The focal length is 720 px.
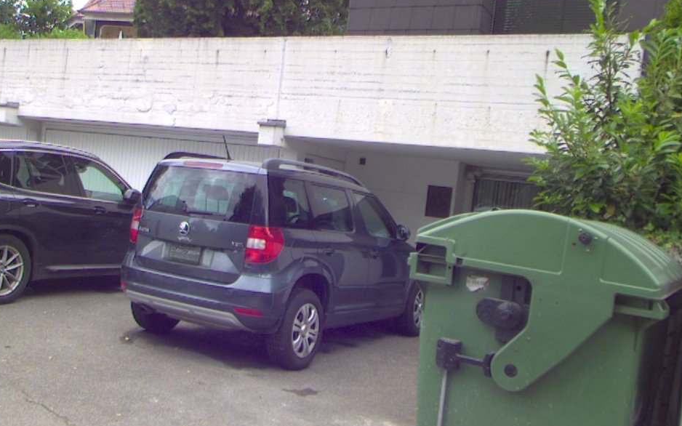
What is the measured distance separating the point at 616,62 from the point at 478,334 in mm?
2436

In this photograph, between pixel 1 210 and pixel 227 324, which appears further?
pixel 1 210

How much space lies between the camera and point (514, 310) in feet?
10.2

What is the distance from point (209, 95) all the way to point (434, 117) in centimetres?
339

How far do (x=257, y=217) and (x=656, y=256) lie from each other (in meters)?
2.98

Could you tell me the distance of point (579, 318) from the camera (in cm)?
303

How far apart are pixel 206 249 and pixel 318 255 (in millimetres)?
966

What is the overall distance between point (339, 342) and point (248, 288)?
2.18 m

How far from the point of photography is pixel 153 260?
593 cm

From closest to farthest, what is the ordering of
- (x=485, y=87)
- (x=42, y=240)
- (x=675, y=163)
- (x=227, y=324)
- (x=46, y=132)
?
(x=675, y=163)
(x=227, y=324)
(x=42, y=240)
(x=485, y=87)
(x=46, y=132)

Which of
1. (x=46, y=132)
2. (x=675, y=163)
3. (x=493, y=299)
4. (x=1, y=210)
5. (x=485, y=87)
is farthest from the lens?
(x=46, y=132)

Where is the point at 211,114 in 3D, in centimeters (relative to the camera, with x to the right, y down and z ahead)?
(-191, -139, 1039)

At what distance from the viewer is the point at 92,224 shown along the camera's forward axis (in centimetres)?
781

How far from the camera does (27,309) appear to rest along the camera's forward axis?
6.93 m

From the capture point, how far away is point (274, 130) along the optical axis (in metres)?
9.70

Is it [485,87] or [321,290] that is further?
[485,87]

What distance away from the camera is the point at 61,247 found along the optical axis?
7505 mm

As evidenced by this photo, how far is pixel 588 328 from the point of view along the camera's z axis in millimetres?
3019

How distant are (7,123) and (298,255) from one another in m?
8.43

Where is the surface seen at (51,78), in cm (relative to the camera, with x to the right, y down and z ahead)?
(-492, -221, 1169)

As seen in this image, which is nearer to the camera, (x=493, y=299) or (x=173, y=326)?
(x=493, y=299)

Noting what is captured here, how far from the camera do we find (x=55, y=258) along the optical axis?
294 inches

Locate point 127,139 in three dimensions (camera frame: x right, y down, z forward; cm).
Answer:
(-361, -120, 1178)
